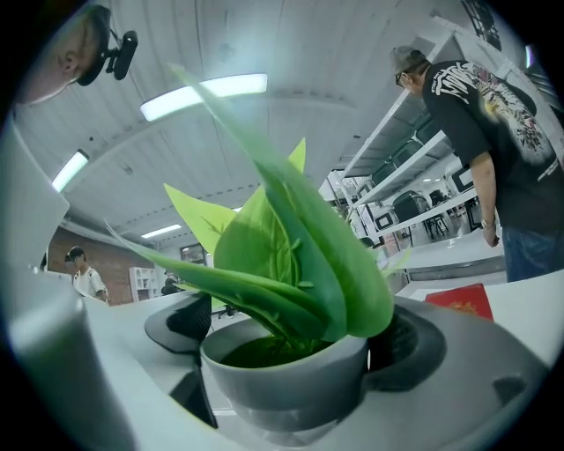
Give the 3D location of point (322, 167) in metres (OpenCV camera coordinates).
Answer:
(0.944, -1.467, 3.112)

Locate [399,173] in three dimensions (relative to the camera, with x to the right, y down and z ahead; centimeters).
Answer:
(98.8, -46.2, 89.8)

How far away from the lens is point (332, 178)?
6.59m

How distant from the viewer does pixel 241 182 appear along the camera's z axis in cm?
285.6

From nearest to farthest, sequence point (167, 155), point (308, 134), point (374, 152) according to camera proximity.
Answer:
point (374, 152) < point (167, 155) < point (308, 134)

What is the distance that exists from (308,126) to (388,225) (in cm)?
193.9

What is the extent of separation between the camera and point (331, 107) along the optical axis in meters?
1.44

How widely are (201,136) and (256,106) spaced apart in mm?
893

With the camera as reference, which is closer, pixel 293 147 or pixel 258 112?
pixel 258 112

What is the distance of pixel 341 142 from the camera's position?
2348 mm

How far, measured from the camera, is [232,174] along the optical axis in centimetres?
252.1

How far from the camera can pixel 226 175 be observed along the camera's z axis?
2.49 meters

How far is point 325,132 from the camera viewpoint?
6.892 feet

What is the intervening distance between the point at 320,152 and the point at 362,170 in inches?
50.92

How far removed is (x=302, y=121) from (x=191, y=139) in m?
1.72

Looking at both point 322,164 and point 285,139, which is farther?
point 322,164

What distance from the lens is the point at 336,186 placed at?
6380 millimetres

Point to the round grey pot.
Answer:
(287, 382)
